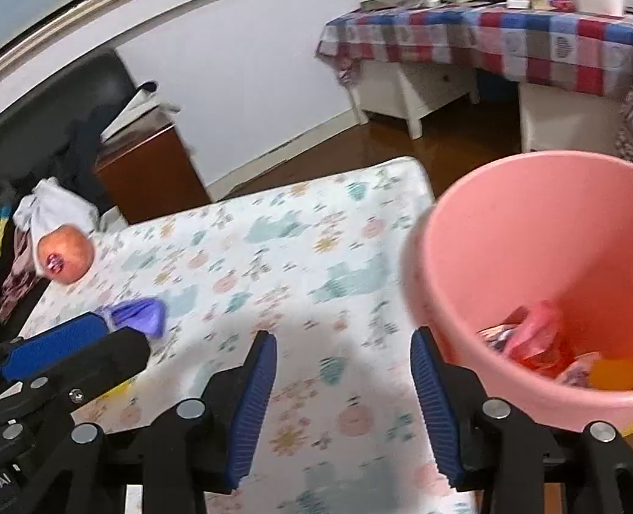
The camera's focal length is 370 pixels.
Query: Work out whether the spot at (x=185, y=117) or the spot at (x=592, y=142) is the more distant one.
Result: the spot at (x=185, y=117)
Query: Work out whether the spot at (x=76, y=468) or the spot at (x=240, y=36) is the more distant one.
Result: the spot at (x=240, y=36)
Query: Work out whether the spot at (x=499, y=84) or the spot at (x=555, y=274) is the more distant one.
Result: the spot at (x=499, y=84)
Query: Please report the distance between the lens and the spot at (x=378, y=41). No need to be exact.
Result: approx. 1.2 meters
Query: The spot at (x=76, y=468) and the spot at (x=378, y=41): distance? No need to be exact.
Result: approx. 1.5 meters
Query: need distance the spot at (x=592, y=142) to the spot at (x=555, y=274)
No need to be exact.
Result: approx. 0.8 meters
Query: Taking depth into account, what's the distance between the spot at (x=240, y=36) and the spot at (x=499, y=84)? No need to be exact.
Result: approx. 1.2 meters
